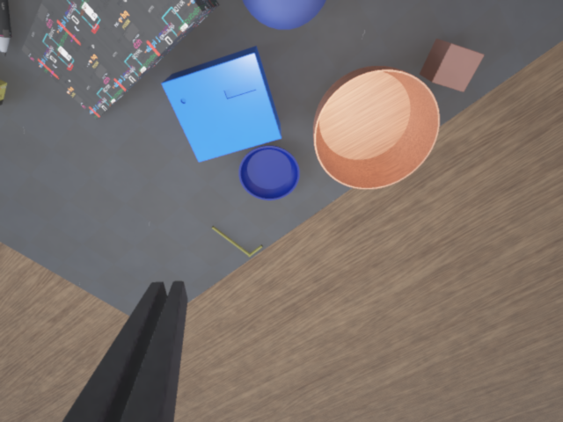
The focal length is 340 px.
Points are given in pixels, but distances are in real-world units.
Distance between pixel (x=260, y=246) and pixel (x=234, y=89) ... 0.209 m
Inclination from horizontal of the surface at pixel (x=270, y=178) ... 0 deg
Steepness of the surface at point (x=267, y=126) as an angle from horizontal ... 0 deg
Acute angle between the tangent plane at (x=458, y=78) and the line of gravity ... 90 deg
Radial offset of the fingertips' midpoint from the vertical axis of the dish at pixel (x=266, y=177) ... 0.101 m
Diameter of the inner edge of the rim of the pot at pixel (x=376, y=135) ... 0.110 m
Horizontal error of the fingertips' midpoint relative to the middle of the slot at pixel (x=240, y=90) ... 0.003 m
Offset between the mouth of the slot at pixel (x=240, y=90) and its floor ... 0.003 m
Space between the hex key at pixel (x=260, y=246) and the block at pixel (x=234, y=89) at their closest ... 0.104 m
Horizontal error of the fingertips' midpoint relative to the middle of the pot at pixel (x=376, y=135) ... 0.129 m
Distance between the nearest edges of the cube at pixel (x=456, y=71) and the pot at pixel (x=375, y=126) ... 0.009 m
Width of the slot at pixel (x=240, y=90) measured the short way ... 0.008 m
